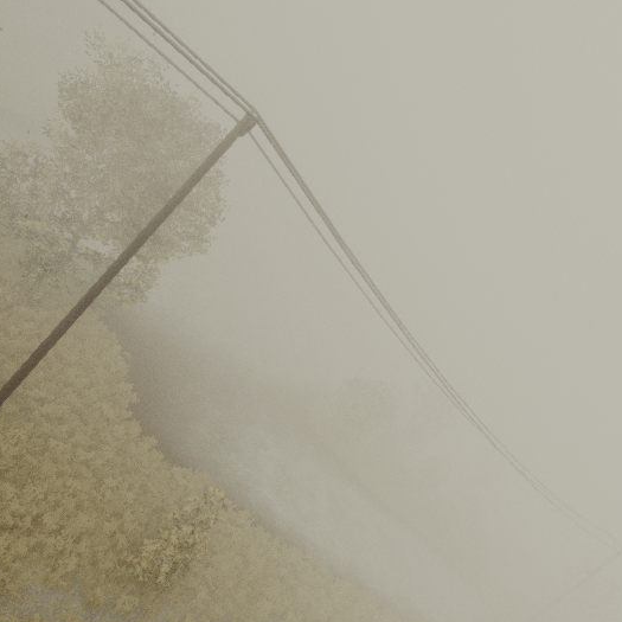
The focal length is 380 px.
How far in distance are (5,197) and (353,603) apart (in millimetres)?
24872

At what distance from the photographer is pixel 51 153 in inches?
1286

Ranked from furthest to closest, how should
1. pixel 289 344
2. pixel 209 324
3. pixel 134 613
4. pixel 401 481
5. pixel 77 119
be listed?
1. pixel 289 344
2. pixel 401 481
3. pixel 209 324
4. pixel 77 119
5. pixel 134 613

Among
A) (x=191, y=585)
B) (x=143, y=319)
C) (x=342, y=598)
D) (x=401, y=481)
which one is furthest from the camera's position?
(x=401, y=481)

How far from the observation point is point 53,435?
13.1m

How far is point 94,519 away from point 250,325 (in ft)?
93.4

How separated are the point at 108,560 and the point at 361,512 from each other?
67.6ft

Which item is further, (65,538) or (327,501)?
(327,501)

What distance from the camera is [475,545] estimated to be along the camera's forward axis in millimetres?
34960

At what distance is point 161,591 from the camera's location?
11.0 metres

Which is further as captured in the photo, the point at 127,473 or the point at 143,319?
the point at 143,319

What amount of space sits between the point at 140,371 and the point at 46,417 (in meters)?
6.23

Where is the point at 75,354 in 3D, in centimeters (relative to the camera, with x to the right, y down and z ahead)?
(-1042, 199, 1675)

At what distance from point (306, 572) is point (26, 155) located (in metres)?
22.3

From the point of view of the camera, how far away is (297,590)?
1617 centimetres

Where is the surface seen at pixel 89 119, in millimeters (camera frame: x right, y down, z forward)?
(-8771, -7534, 15474)

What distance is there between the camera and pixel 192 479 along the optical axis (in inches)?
648

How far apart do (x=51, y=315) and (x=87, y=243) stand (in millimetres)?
10544

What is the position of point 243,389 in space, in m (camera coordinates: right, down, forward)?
(-4.94, 5.79, 27.46)

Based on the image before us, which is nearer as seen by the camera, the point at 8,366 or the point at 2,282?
the point at 8,366

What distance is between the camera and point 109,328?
20.6 m
